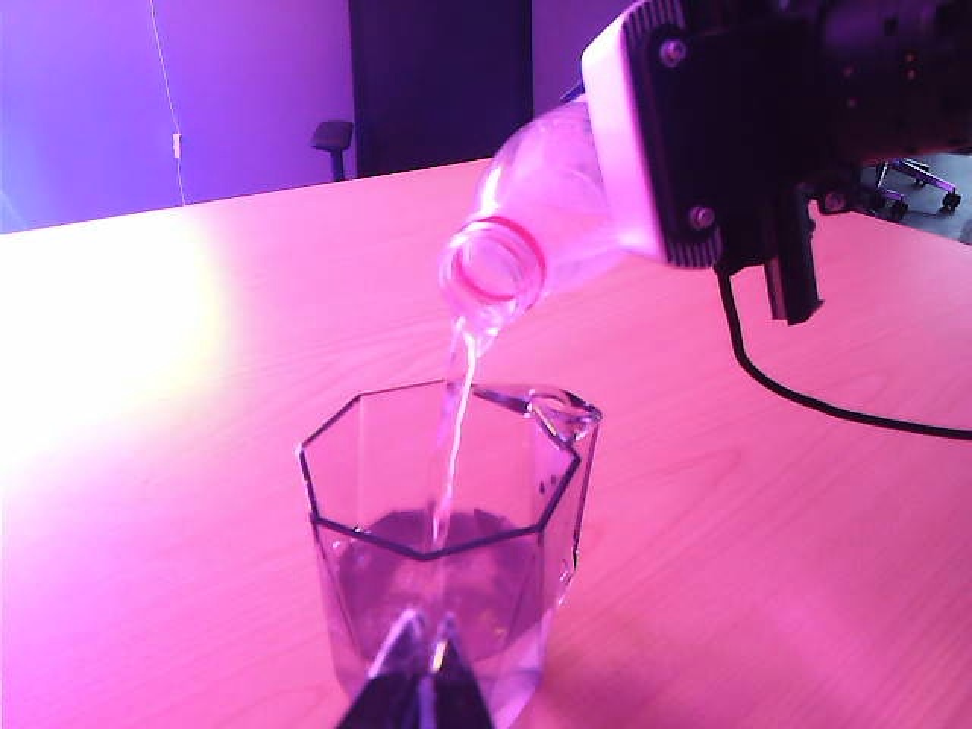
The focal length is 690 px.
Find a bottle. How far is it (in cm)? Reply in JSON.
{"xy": [538, 236], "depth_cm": 21.9}
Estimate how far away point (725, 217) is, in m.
0.21
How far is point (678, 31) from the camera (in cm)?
19.3
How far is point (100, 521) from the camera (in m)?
0.31
